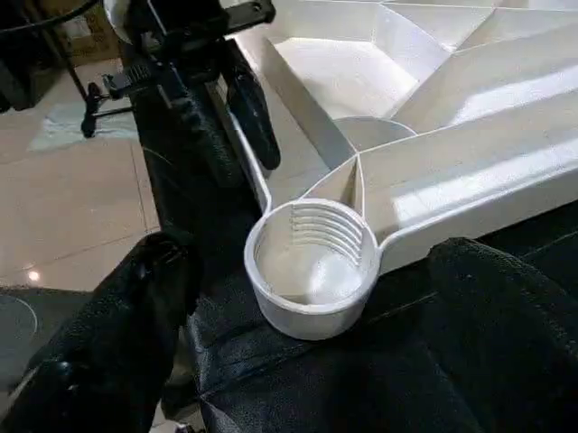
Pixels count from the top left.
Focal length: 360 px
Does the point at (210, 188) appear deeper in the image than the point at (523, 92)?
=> no
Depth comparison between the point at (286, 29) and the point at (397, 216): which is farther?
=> the point at (286, 29)
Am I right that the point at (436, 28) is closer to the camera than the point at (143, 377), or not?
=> no
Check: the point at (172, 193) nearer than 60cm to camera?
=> yes
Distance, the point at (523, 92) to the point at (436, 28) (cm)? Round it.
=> 14cm
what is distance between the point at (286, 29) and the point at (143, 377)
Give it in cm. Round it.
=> 40cm
